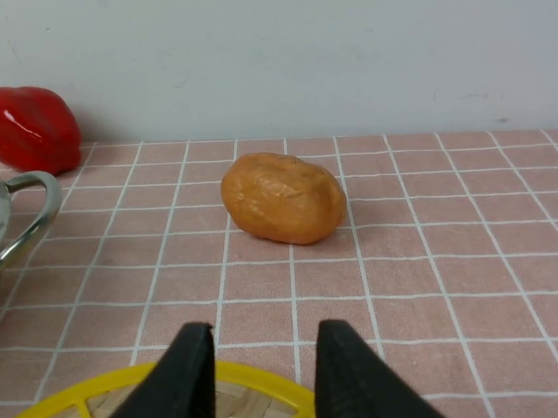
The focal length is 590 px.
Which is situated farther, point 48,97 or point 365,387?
point 48,97

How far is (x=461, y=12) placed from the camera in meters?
0.52

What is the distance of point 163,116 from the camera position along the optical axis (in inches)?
23.21

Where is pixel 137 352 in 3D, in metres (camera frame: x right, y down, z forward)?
(-0.084, 0.085, 0.347)

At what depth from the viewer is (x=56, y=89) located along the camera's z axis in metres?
0.57

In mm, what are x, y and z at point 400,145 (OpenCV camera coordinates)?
(113, -59, 557)

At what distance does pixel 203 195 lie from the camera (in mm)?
500

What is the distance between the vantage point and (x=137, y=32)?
0.54 m

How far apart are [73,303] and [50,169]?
19.0cm

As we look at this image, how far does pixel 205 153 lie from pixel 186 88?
66 millimetres

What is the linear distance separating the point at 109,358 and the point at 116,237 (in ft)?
0.43

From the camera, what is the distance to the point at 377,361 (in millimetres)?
97

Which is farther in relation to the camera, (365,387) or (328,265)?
(328,265)

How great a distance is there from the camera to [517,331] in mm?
348

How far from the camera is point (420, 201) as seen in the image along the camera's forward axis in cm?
47.1

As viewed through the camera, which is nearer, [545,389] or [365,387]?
[365,387]

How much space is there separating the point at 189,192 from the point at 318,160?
0.399ft

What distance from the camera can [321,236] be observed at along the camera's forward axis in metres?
0.41

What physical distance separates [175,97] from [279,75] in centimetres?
10.4

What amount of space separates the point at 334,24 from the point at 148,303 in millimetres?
304

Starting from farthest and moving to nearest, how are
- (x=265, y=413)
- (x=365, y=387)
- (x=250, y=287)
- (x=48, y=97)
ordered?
1. (x=48, y=97)
2. (x=250, y=287)
3. (x=265, y=413)
4. (x=365, y=387)

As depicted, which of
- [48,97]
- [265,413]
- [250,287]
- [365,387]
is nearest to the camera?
[365,387]

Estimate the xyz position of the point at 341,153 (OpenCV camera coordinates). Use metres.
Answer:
(0.058, -0.051, 0.551)
